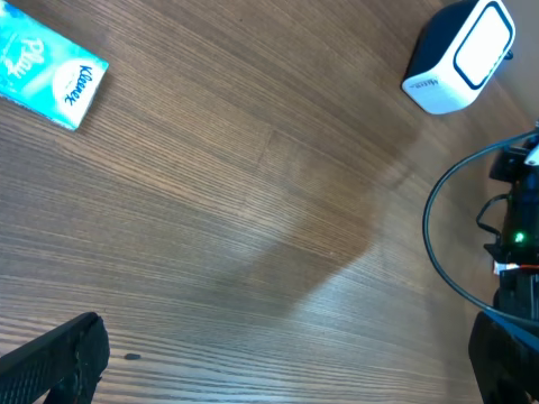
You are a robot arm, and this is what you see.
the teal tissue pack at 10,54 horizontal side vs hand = left
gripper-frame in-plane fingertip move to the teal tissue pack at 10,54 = left 17.0 cm, then up 5.7 cm
